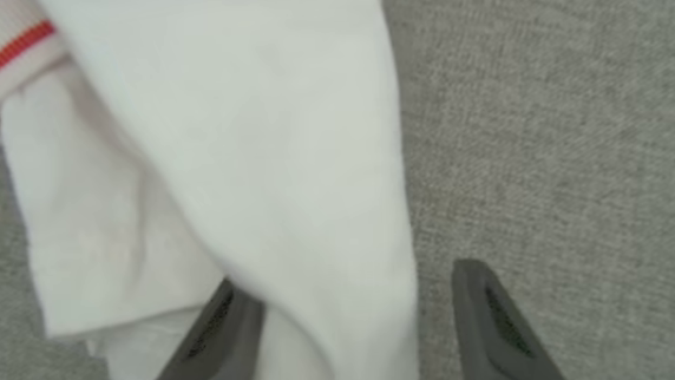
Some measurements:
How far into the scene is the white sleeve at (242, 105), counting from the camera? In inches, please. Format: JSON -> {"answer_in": 3.3}
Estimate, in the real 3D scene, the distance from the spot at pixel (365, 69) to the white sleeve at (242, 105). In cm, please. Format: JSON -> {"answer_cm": 2.1}
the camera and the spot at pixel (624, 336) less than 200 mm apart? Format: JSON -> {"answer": true}
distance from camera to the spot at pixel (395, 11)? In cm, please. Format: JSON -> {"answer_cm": 12.5}
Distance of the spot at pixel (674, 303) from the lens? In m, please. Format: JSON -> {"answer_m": 0.109}
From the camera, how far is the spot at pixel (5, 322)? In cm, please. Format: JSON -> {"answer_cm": 11.4}
